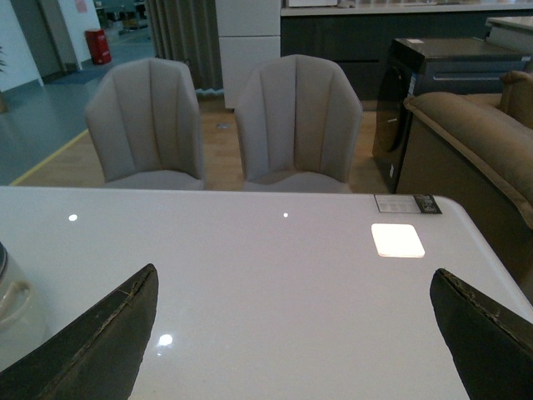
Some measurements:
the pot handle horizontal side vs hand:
Left
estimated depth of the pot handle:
402mm
